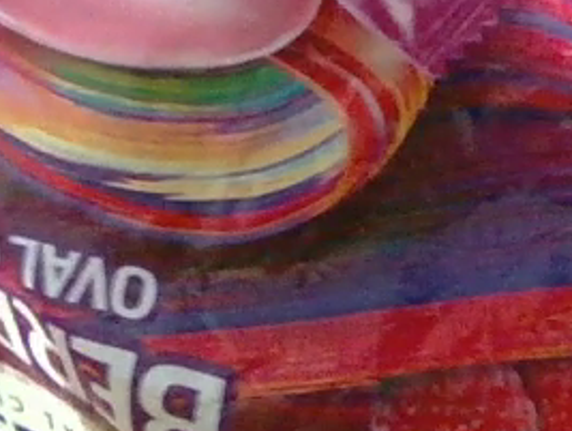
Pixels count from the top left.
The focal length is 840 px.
The surface at (142,136) is at a depth of 7 centimeters.
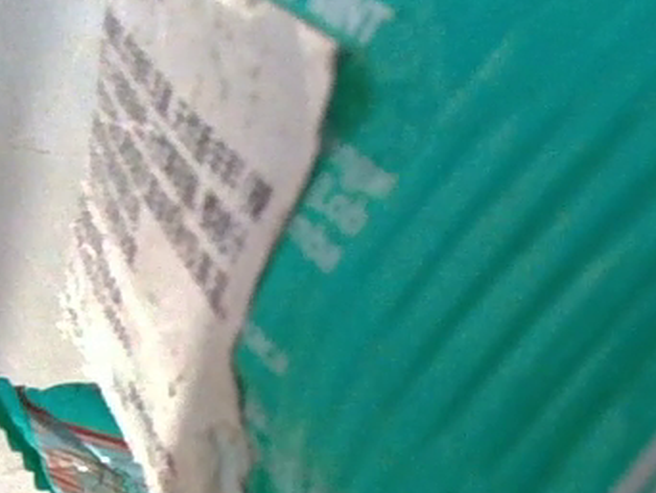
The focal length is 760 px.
The surface at (559,444) is at a depth of 4 centimeters.
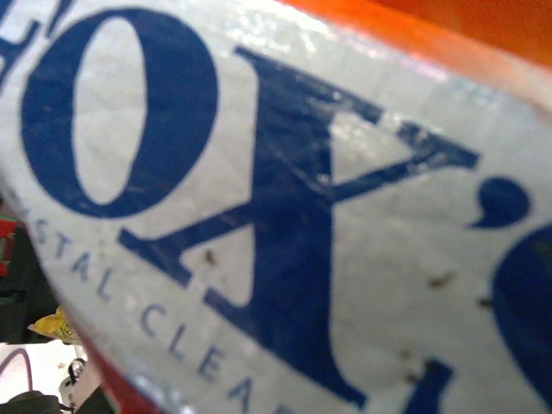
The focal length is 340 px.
The surface at (398,354) is at a depth of 5 centimeters.
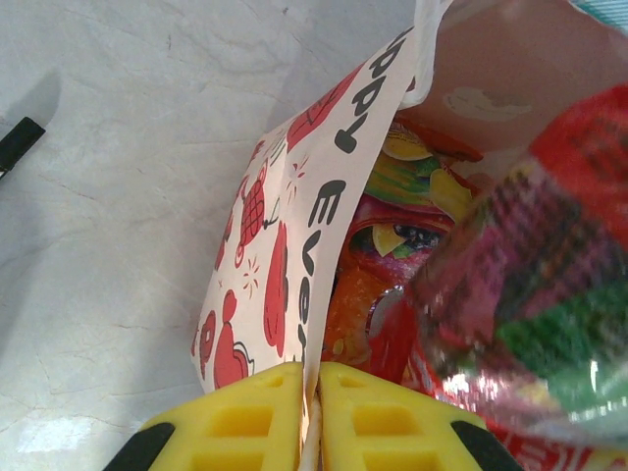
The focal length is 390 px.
The surface at (102,203) is at a depth of 29 centimeters.
